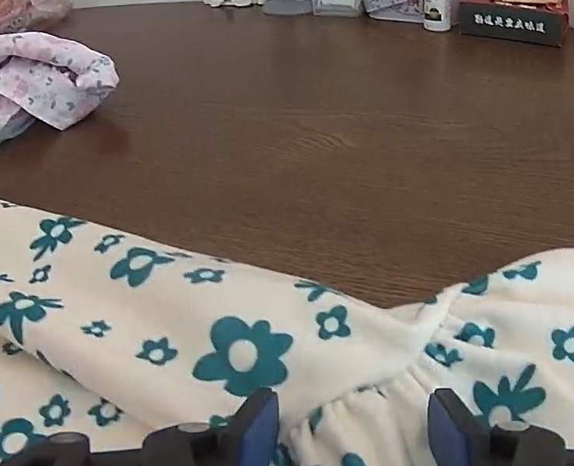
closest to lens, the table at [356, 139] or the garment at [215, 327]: the garment
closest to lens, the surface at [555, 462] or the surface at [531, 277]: the surface at [555, 462]
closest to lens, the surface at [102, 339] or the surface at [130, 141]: the surface at [102, 339]
